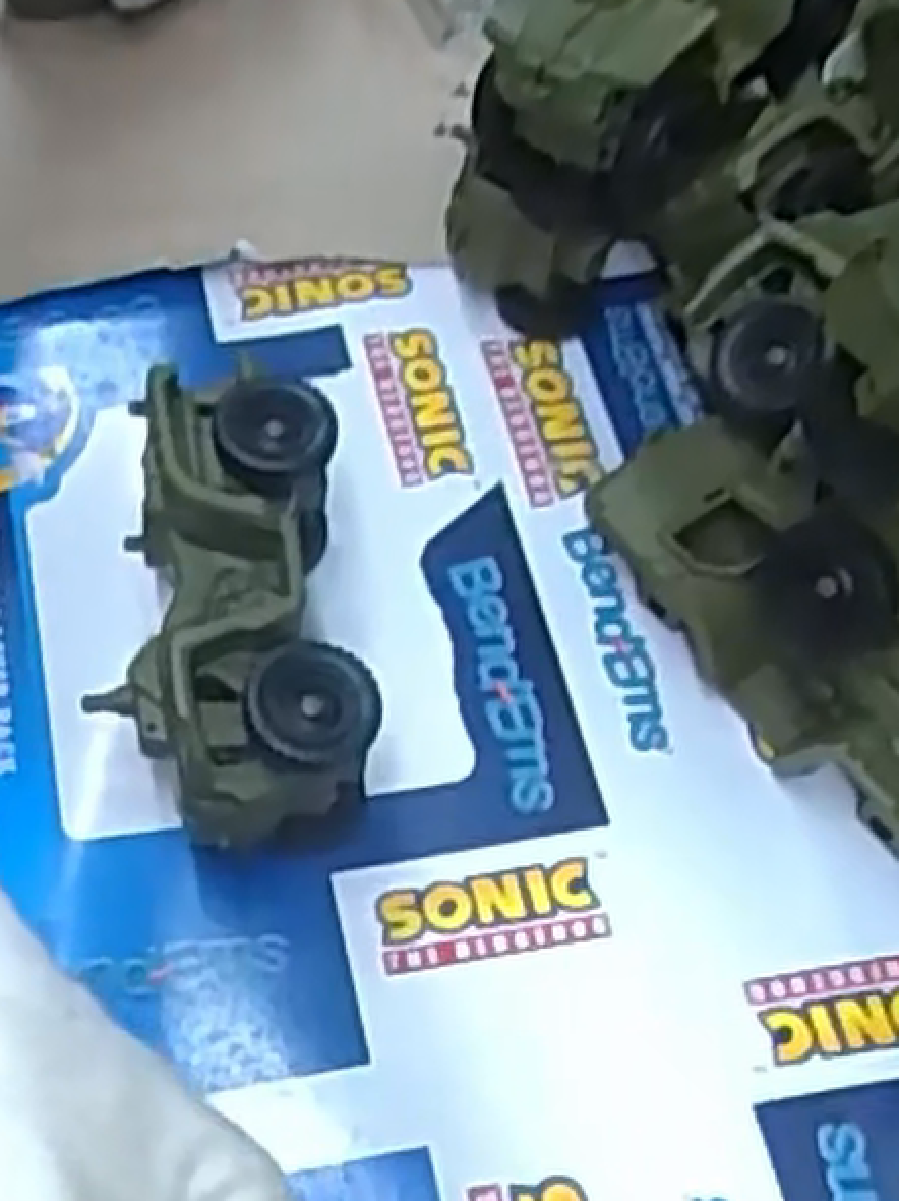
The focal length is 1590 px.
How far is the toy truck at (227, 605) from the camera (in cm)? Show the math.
Endpoints: (295, 379), (205, 848)
True span ≈ 17.3 cm
Span in pixels = √((295 − 205)² + (848 − 379)²) = 478 px
Distance = focal length × true span ÷ span in pixels = 1590 × 17.3 ÷ 478 = 57.5 cm
